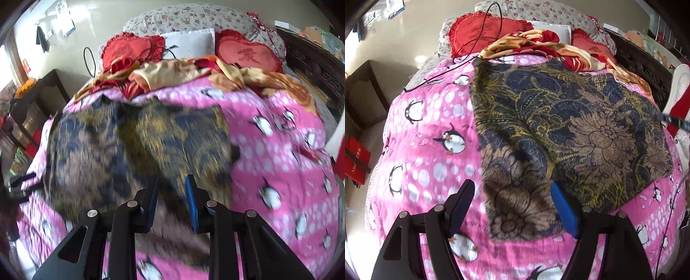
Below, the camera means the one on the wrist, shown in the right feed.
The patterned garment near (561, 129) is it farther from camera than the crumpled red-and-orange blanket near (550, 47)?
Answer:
No.
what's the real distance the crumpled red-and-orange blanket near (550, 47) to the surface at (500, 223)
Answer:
37.5 centimeters.
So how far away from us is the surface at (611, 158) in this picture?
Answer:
15.1 centimeters.
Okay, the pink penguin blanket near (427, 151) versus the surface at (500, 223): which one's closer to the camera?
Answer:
The surface at (500, 223).
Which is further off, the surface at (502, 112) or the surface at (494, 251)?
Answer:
The surface at (502, 112).
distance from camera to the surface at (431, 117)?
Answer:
19.4 centimeters.
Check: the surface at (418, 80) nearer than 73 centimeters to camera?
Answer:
Yes.
